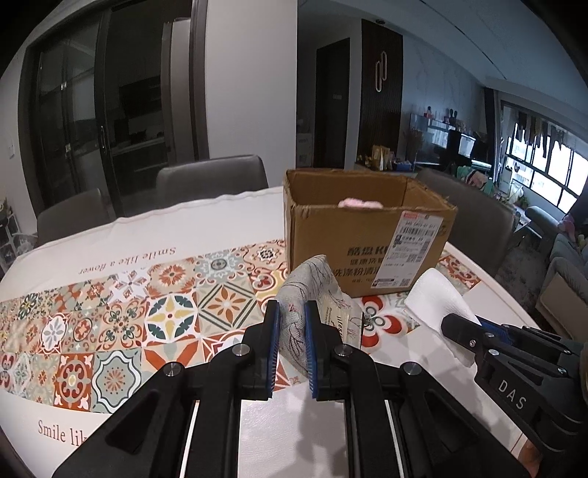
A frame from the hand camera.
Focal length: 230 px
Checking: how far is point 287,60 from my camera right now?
Roughly 1.081 m

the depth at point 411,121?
Roughly 2.361 m

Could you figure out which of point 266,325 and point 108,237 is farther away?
Point 108,237

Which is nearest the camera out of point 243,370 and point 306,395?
Point 243,370

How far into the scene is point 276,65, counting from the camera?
Roughly 1.081 m

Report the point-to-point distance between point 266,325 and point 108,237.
Roughly 0.632 m

